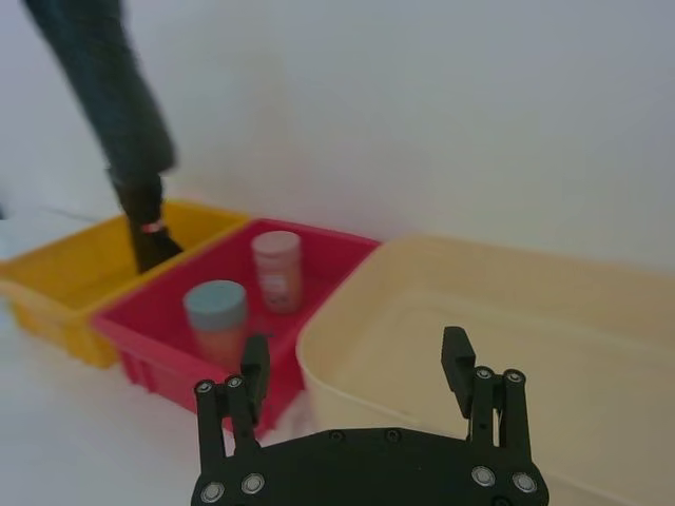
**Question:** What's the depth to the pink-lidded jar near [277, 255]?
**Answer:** Approx. 42.7 centimetres

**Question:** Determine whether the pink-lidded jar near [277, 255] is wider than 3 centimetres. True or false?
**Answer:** True

